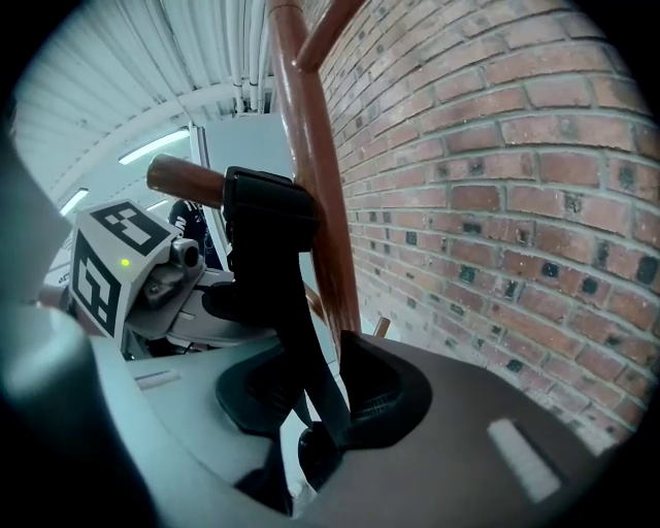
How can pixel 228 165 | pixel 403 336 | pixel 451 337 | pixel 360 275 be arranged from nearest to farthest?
pixel 451 337
pixel 228 165
pixel 403 336
pixel 360 275

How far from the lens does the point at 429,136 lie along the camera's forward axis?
26.2 centimetres

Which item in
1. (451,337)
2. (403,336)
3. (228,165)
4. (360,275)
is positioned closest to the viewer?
(451,337)

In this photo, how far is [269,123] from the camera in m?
0.494

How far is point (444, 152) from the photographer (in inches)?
9.80

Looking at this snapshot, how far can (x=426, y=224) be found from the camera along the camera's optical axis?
1.209 ft

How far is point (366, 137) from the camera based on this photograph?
0.439 meters

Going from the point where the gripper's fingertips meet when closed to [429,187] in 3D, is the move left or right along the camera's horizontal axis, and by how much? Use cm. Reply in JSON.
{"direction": "right", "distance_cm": 24.6}

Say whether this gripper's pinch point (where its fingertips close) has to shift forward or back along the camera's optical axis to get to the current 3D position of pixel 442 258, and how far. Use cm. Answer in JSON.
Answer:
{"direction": "forward", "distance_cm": 24.4}

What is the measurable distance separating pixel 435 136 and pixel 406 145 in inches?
3.47

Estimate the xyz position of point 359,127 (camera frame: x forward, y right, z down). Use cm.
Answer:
(44.4, 9.9, -46.9)

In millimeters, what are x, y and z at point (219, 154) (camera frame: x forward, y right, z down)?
(455, -439, -414)

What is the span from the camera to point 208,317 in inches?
3.46

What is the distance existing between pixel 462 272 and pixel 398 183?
0.980 ft

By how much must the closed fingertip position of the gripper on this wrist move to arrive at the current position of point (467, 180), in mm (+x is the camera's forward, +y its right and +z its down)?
(126, 283, -213)

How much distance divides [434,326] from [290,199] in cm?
55.6

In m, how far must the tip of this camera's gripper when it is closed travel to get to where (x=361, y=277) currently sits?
0.729

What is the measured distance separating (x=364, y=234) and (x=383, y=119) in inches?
17.15

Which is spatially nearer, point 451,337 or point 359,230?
point 451,337

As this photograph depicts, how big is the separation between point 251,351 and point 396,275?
1.841ft

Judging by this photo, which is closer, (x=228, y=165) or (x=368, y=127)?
(x=368, y=127)

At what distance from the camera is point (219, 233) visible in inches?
21.46

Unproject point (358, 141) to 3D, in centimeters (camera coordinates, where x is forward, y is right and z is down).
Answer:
(48.3, 9.8, -43.4)

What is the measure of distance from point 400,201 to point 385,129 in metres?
0.223

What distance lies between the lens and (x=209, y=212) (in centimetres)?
50.6

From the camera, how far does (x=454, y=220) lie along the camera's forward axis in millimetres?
292

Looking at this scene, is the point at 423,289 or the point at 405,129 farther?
the point at 423,289
